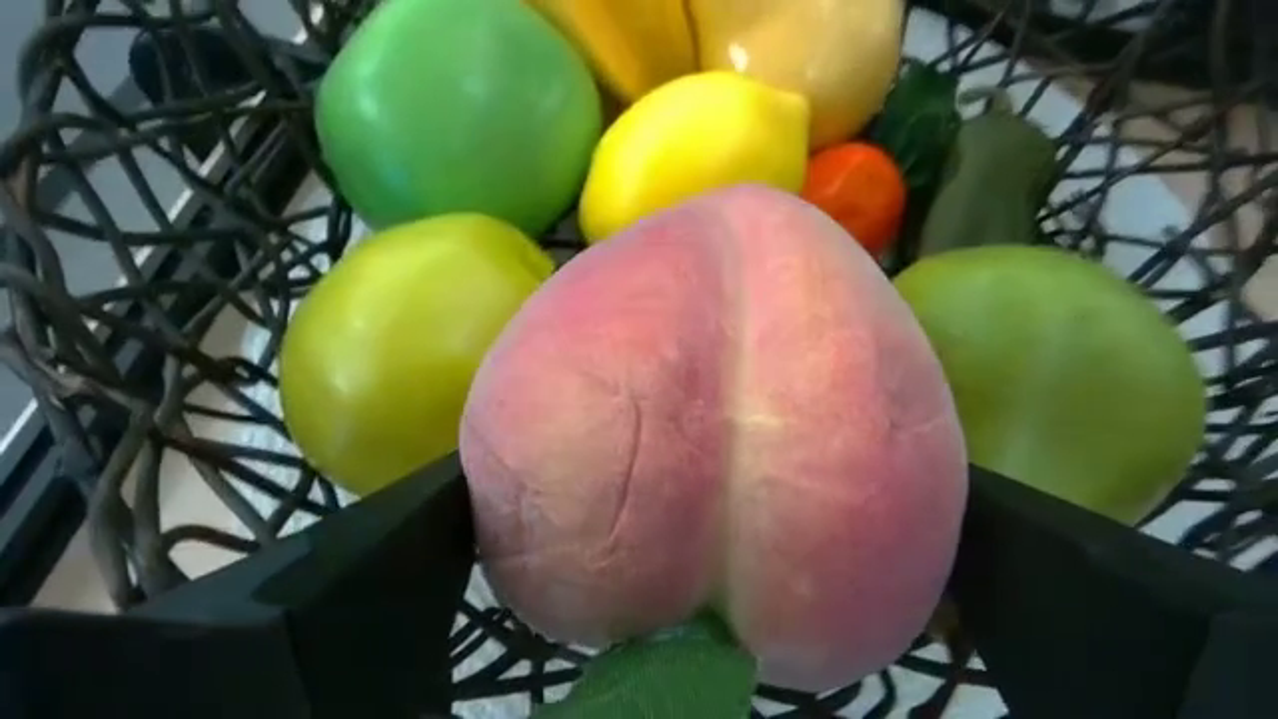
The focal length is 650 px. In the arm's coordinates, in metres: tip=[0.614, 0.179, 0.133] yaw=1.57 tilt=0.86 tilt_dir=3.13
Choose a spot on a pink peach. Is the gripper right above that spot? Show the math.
Pink peach: pixel (729, 430)
Where the gripper would land: (704, 478)
Gap right in the image: about 0.001 m
Gap up in the image: about -0.005 m (as if seen from straight overhead; perspective puts the point's pixel above the landing spot)
Image right, in the arm's axes = (cos(yaw), sin(yaw)) = (cos(1.57), sin(1.57)) = (0.001, 1.000)
Image up, in the arm's axes = (-sin(yaw), cos(yaw)) = (-1.000, 0.001)
Move = gap right * image right + gap up * image up = 0.001 * (0.001, 1.000) + (-0.005) * (-1.000, 0.001) = (0.005, 0.001) m
New position = tip + move = (0.614, 0.179) + (0.005, 0.001) = (0.619, 0.180) m
Distance to move = sqrt(0.005^2 + 0.001^2) = 0.005 m
Lined up (within 0.02 m)? 0.005 < 0.02, so yes
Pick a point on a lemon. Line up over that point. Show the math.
Lemon: pixel (689, 144)
Where the gripper would land: (704, 478)
Gap right in the image: about 0.002 m
Gap up in the image: about 0.089 m
Image right, in the arm's axes = (cos(yaw), sin(yaw)) = (cos(1.57), sin(1.57)) = (0.001, 1.000)
Image up, in the arm's axes = (-sin(yaw), cos(yaw)) = (-1.000, 0.001)
Move = gap right * image right + gap up * image up = 0.002 * (0.001, 1.000) + 0.089 * (-1.000, 0.001) = (-0.089, 0.002) m
New position = tip + move = (0.614, 0.179) + (-0.089, 0.002) = (0.525, 0.181) m
Distance to move = sqrt((-0.089)^2 + 0.002^2) = 0.089 m
Lined up already (within 0.02 m)? 0.089 >= 0.02, so no
